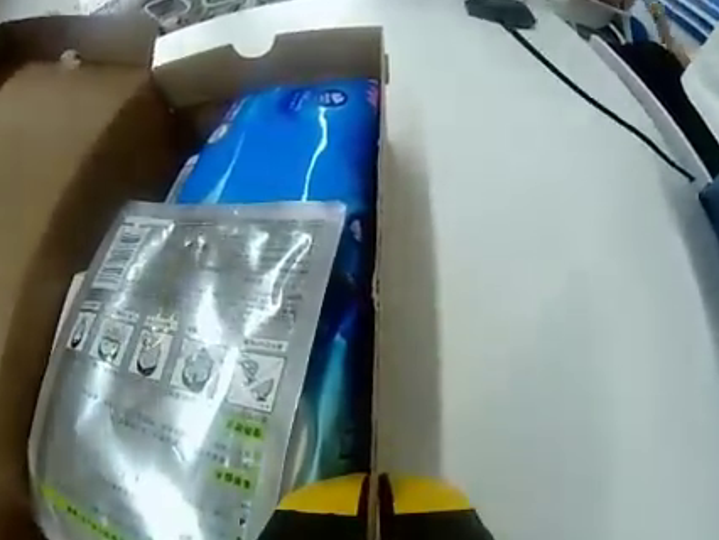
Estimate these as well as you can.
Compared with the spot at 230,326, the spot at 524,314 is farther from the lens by 6.3 cm.
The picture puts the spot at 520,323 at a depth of 17.0 cm.
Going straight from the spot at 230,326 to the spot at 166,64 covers 18.6 cm.
